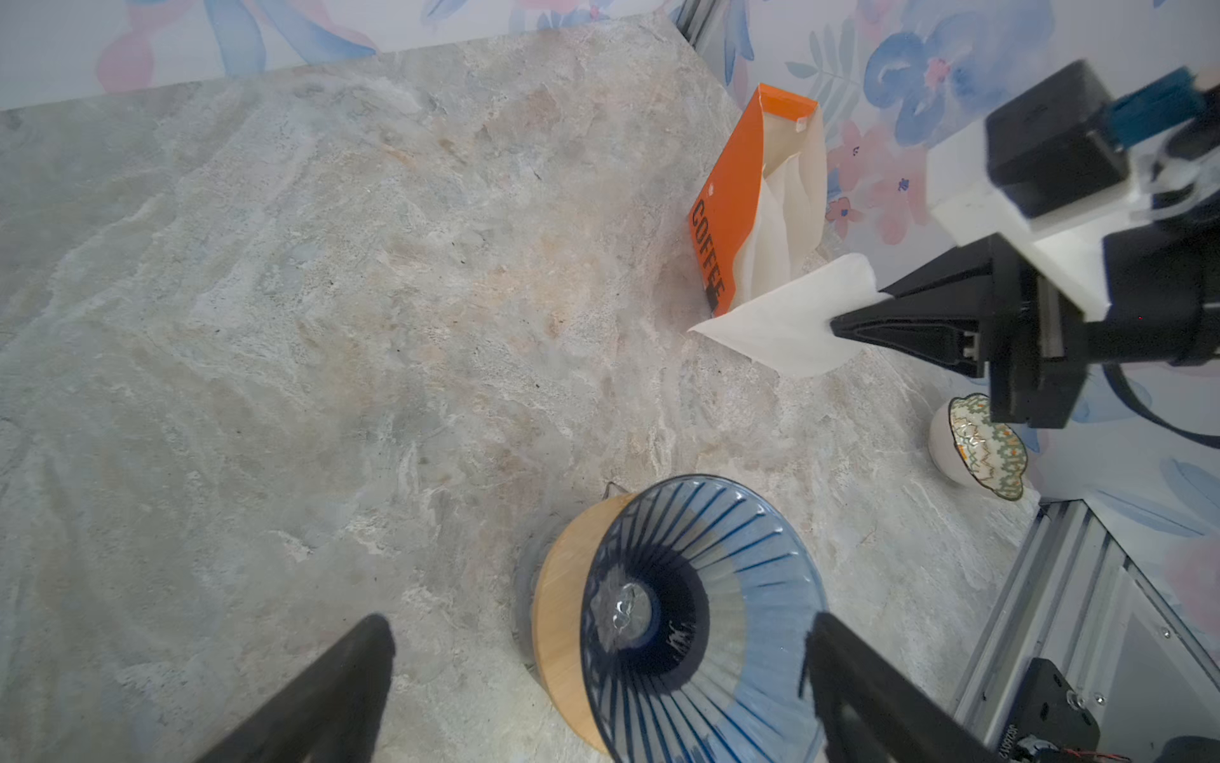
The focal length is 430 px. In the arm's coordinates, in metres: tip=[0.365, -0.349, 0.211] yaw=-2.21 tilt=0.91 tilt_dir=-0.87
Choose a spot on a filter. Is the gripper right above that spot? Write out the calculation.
Filter: pixel (772, 323)
Where the gripper would land: (529, 616)
Offset right in the picture ≈ 0.156 m
Offset up in the picture ≈ 0.164 m
Picture right, in the arm's axes = (cos(yaw), sin(yaw)) = (cos(-2.21), sin(-2.21)) = (-0.597, -0.803)
Picture up, in the arm's axes = (-sin(yaw), cos(yaw)) = (0.803, -0.597)
Move = offset right × picture right + offset up × picture up = 0.156 × (-0.597, -0.803) + 0.164 × (0.803, -0.597) = (0.039, -0.223) m
Target = tip + move = (0.365, -0.349) + (0.039, -0.223) = (0.404, -0.572) m
Length of the move = √(0.039² + (-0.223)²) = 0.226 m
Lined up (within 0.02 m)? 0.226 ≥ 0.02, so no
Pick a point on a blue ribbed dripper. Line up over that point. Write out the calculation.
Blue ribbed dripper: pixel (699, 594)
Where the gripper would land: (529, 616)
Offset right in the picture ≈ 0.077 m
Offset up in the picture ≈ 0.007 m
Picture right, in the arm's axes = (cos(yaw), sin(yaw)) = (cos(-2.21), sin(-2.21)) = (-0.597, -0.803)
Picture up, in the arm's axes = (-sin(yaw), cos(yaw)) = (0.803, -0.597)
Move = offset right × picture right + offset up × picture up = 0.077 × (-0.597, -0.803) + 0.007 × (0.803, -0.597) = (-0.040, -0.066) m
Target = tip + move = (0.365, -0.349) + (-0.040, -0.066) = (0.325, -0.415) m
Length of the move = √((-0.040)² + (-0.066)²) = 0.077 m
Lined up before moving (within 0.02 m)? 0.077 ≥ 0.02, so no
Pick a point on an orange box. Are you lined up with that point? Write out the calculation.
Orange box: pixel (727, 212)
Where the gripper would land: (529, 616)
Offset right in the picture ≈ 0.158 m
Offset up in the picture ≈ 0.288 m
Picture right, in the arm's axes = (cos(yaw), sin(yaw)) = (cos(-2.21), sin(-2.21)) = (-0.597, -0.803)
Picture up, in the arm's axes = (-sin(yaw), cos(yaw)) = (0.803, -0.597)
Move = offset right × picture right + offset up × picture up = 0.158 × (-0.597, -0.803) + 0.288 × (0.803, -0.597) = (0.137, -0.299) m
Target = tip + move = (0.365, -0.349) + (0.137, -0.299) = (0.502, -0.648) m
Length of the move = √(0.137² + (-0.299)²) = 0.329 m
Lined up (within 0.02 m)? 0.329 ≥ 0.02, so no
